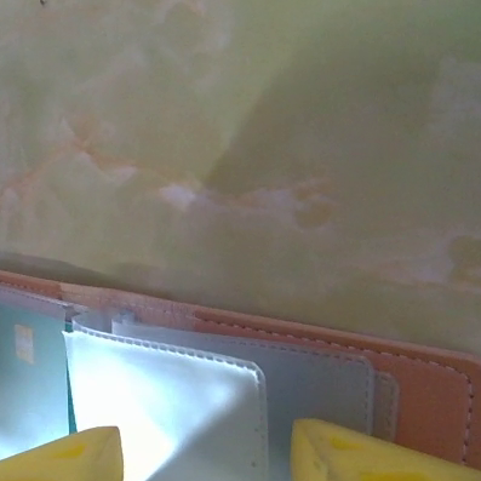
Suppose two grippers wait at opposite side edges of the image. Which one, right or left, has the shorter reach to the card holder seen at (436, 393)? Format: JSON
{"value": "right"}
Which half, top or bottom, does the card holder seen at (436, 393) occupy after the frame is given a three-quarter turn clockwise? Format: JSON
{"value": "top"}
